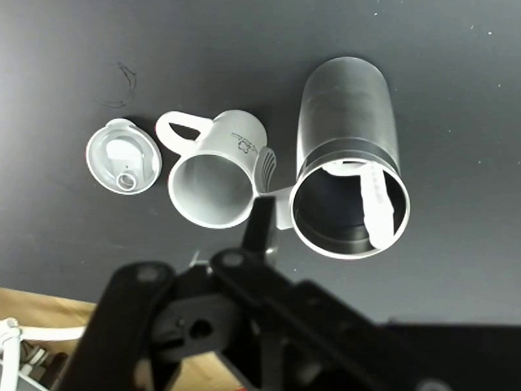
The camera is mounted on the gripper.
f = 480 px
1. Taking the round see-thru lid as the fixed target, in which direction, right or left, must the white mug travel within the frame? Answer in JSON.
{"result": "left"}
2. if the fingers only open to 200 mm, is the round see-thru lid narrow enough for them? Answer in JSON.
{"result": true}
